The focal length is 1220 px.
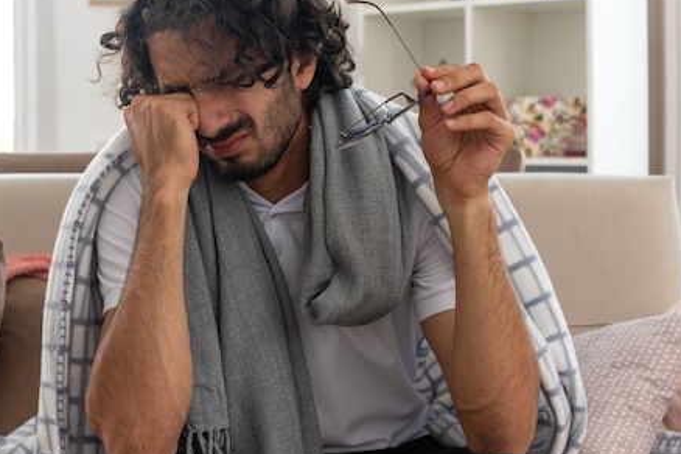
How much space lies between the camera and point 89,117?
480 centimetres

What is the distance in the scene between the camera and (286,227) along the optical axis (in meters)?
1.82

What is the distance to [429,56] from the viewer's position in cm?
432

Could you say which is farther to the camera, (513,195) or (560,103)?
(560,103)

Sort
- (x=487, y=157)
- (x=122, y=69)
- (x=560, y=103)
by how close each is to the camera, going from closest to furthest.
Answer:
1. (x=487, y=157)
2. (x=122, y=69)
3. (x=560, y=103)

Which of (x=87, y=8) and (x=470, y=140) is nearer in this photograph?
(x=470, y=140)

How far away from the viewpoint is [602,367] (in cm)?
193

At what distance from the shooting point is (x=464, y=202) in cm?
166

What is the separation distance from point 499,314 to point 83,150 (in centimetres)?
340

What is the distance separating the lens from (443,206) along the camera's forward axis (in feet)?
5.54

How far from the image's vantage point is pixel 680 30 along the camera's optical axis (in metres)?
3.92

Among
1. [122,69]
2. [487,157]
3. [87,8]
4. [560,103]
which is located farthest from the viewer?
[87,8]

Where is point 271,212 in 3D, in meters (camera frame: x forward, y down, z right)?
(1.82, -0.02, -0.10)

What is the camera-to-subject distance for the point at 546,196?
7.36 feet

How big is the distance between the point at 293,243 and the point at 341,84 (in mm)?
265

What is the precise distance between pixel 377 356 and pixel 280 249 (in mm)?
213

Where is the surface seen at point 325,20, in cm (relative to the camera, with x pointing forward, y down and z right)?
(188, -32, -2)

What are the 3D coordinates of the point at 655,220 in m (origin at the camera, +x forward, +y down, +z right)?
(2.25, -0.01, 0.58)

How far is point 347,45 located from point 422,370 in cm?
53

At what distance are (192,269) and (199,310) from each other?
6 cm

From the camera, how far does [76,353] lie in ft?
5.68

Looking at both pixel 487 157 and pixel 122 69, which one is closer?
pixel 487 157

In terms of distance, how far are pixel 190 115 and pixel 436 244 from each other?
404 mm
